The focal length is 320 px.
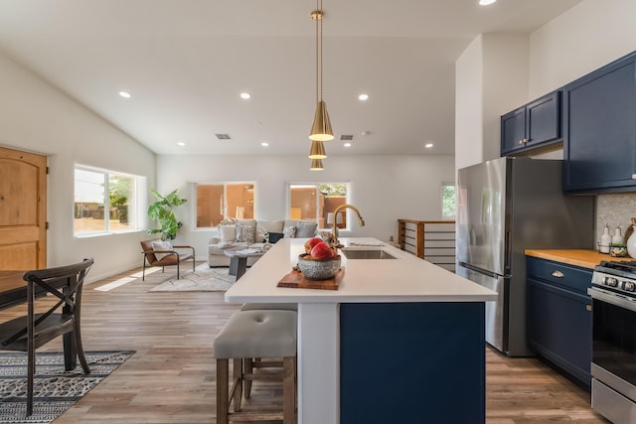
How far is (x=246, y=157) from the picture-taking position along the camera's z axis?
732 centimetres

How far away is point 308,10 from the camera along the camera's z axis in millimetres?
2930

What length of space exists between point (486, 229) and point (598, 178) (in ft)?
2.70

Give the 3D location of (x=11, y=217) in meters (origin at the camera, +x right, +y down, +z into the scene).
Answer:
(-3.82, 0.07, 3.97)

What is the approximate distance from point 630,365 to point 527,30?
117 inches

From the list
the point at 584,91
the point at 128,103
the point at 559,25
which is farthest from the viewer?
the point at 128,103

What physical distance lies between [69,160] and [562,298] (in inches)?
243

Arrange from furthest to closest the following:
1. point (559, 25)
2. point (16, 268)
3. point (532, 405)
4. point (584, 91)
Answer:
1. point (16, 268)
2. point (559, 25)
3. point (584, 91)
4. point (532, 405)

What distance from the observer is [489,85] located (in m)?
3.16

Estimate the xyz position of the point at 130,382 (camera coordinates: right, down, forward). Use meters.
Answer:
(-1.31, 1.19, 2.22)

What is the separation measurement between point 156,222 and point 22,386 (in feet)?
17.6

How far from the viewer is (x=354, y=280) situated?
5.18 feet

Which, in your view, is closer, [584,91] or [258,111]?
[584,91]

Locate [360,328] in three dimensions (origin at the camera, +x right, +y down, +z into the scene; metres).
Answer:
(0.18, 0.51, 1.39)

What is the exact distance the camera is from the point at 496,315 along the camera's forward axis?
8.65ft

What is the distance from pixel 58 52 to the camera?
3.79m

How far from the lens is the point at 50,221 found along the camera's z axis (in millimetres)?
4512

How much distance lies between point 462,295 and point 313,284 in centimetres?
63

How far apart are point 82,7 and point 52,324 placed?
2813 millimetres

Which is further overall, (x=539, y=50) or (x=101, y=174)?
(x=101, y=174)

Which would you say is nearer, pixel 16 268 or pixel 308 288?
pixel 308 288

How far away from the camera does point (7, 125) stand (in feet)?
12.6

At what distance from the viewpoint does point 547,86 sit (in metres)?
2.96
